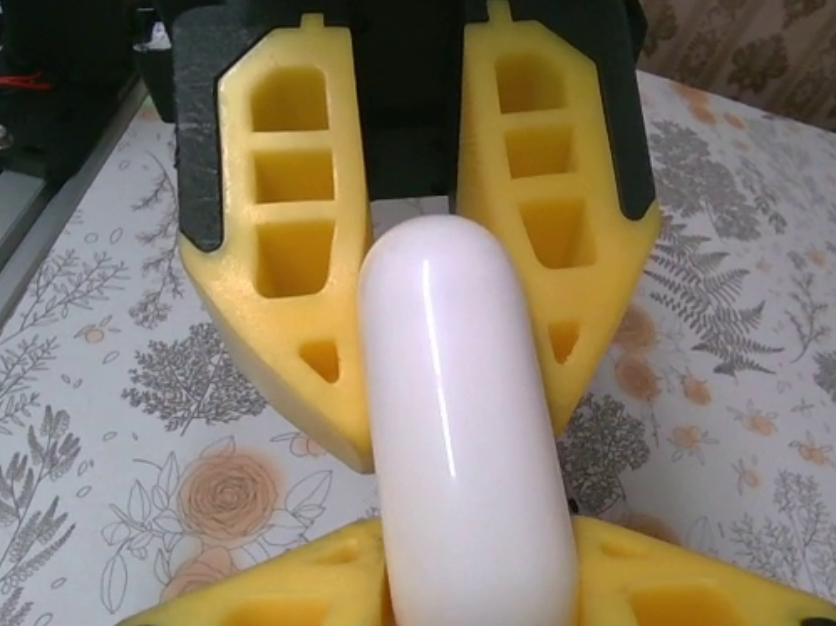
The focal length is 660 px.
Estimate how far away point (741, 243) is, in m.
0.514
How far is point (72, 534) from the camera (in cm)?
24.4
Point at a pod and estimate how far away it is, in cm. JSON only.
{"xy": [476, 521], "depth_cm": 6.8}
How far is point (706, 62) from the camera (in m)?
0.735
